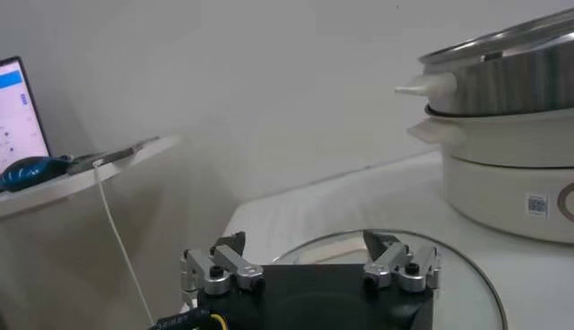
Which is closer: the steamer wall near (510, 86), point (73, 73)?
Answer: steamer wall near (510, 86)
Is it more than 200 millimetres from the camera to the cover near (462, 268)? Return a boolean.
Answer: True
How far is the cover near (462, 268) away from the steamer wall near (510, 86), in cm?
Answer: 19
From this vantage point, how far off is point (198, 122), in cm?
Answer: 70
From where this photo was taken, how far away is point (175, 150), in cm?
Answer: 72
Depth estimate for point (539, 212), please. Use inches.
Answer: 12
